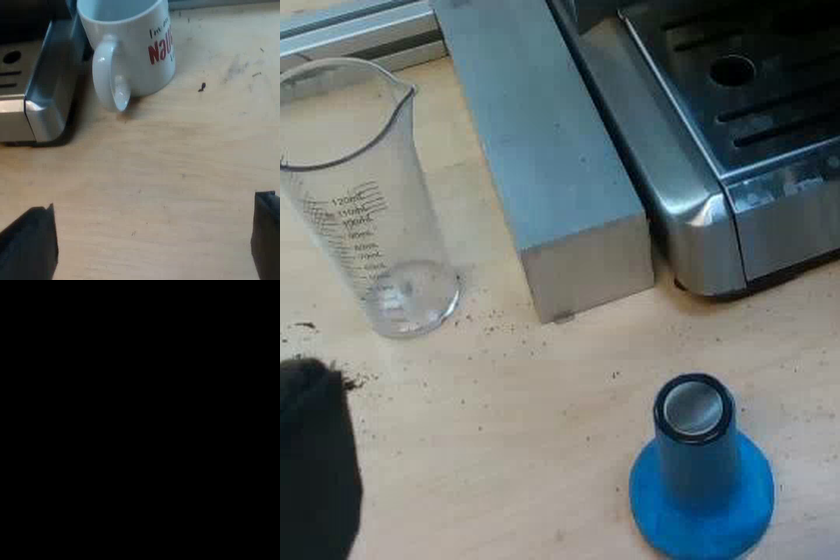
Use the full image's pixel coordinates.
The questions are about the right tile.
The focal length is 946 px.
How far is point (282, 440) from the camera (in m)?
0.100
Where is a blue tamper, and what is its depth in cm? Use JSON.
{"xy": [701, 482], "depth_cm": 29.8}
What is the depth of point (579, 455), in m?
0.352
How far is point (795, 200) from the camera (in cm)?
36.1
